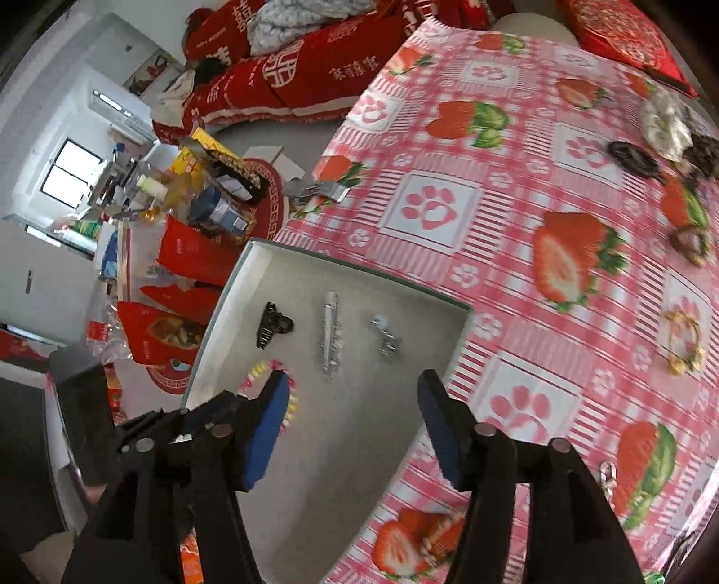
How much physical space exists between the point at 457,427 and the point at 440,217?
0.17 m

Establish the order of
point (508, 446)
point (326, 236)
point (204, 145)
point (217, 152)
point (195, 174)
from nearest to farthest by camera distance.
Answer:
point (508, 446) → point (326, 236) → point (204, 145) → point (217, 152) → point (195, 174)

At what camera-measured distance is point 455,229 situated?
199 mm

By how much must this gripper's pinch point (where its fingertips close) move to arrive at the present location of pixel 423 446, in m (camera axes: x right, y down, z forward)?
(0.048, 0.059, 0.038)

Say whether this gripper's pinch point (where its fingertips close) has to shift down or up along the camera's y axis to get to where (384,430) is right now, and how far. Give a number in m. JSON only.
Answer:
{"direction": "down", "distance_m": 0.049}

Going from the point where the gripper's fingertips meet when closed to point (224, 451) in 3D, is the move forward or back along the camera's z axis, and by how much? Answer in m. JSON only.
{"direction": "back", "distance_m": 0.064}

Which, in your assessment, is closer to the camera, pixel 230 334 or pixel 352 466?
pixel 352 466

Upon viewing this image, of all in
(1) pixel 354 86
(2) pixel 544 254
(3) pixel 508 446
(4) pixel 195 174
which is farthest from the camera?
(1) pixel 354 86

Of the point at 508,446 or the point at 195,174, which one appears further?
the point at 195,174

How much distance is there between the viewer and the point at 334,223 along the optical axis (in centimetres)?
25.9

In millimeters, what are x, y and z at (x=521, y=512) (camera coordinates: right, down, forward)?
(114, 139, 121)

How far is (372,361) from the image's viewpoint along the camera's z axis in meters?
0.20

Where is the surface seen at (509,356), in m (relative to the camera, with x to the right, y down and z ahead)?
(0.103, 0.033, 0.159)

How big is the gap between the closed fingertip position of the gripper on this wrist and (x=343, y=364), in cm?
7.5

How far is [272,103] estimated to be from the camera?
3.540ft

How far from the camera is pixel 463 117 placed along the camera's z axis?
222 millimetres

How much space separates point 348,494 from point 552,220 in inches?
10.16

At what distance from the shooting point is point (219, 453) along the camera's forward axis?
0.208ft

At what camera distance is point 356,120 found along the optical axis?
0.901ft

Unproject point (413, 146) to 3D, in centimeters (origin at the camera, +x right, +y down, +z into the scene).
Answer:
(6.1, -16.0, 23.9)

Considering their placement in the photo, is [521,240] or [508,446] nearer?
[508,446]

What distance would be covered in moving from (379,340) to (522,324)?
0.335 ft

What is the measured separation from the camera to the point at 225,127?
5.558ft

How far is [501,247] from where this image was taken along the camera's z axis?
0.586 feet

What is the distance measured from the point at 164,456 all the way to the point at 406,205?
0.23m

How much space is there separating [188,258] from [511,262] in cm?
51.6

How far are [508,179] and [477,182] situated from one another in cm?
2.8
